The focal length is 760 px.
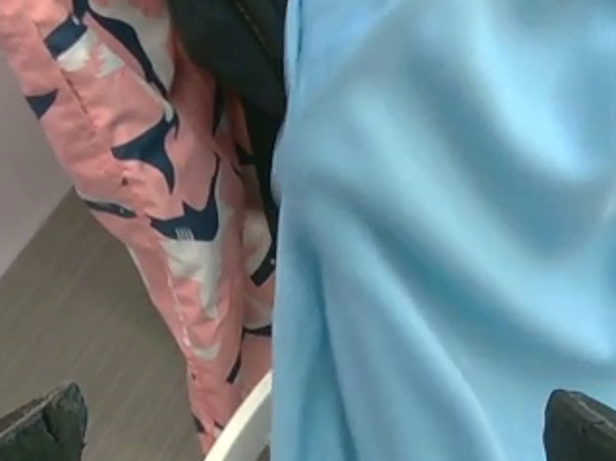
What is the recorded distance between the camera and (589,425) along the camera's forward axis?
12.2 centimetres

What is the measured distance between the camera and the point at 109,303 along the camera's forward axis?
0.72m

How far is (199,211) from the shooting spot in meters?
0.46

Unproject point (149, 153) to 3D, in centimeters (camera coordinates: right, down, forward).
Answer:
(-8.6, -4.1, 42.2)

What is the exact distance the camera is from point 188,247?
0.45 metres

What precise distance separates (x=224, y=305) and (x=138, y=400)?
0.21m

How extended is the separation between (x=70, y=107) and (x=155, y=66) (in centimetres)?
13.8

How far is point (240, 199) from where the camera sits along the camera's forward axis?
1.767 ft

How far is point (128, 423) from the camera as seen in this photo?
64.0 cm

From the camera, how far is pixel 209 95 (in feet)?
1.90

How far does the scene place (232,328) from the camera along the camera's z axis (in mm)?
509

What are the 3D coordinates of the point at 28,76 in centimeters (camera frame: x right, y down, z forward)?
(-13.3, -7.2, 37.4)

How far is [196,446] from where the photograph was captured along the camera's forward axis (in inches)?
24.16

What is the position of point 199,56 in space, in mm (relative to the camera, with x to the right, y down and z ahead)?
(-66, -106, 484)
